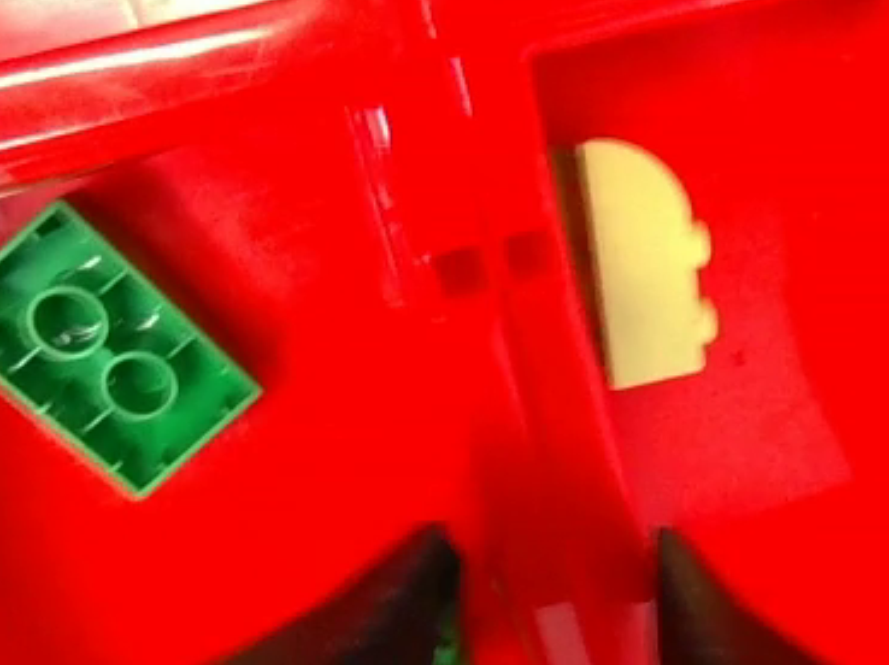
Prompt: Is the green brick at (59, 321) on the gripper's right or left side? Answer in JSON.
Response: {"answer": "left"}

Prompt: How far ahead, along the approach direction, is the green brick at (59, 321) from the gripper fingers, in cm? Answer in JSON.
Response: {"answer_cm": 4.3}

